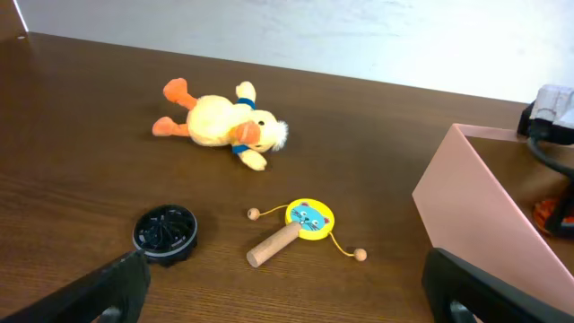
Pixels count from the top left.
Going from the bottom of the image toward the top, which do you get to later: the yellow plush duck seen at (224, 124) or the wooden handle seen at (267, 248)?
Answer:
the yellow plush duck
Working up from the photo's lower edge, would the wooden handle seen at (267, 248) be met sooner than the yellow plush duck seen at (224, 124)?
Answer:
yes
